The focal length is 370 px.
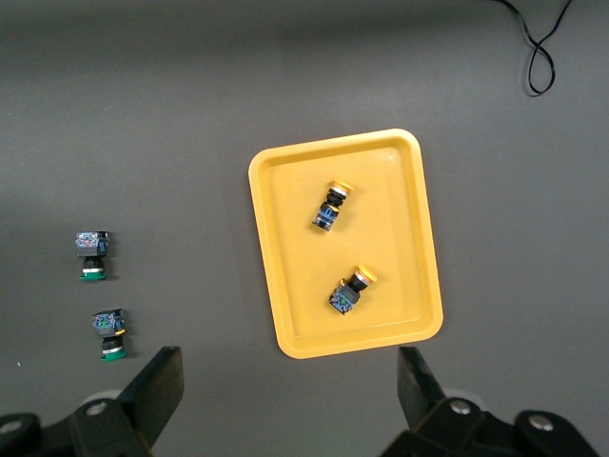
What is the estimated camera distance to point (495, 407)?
2.017ft

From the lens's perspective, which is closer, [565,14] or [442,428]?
[442,428]

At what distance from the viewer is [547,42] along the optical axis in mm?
567

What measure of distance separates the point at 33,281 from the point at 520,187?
0.819 meters

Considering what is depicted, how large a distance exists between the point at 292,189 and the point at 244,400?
0.366 m

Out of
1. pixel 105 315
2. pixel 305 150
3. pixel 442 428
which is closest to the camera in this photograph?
pixel 442 428

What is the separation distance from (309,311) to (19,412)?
537 millimetres

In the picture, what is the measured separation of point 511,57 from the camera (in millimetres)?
570

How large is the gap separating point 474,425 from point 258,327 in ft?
1.787

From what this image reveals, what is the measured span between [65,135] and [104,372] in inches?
15.90

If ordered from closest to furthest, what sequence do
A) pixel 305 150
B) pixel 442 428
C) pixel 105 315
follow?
pixel 442 428, pixel 305 150, pixel 105 315

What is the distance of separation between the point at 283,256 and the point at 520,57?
1.601ft

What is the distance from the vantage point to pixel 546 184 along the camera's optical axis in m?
0.584

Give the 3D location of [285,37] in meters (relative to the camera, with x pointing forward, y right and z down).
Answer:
(0.577, -0.034, -0.303)

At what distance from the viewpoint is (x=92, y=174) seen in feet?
1.973

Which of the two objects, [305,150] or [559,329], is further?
[559,329]

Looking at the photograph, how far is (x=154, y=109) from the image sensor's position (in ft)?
1.938

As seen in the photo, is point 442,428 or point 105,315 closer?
point 442,428

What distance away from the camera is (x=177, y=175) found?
59.8 centimetres

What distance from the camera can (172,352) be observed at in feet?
0.468

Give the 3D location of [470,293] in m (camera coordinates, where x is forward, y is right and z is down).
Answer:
(0.601, 0.268, 0.104)

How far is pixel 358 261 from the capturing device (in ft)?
1.966

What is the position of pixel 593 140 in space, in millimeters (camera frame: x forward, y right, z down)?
(577, 453, -142)
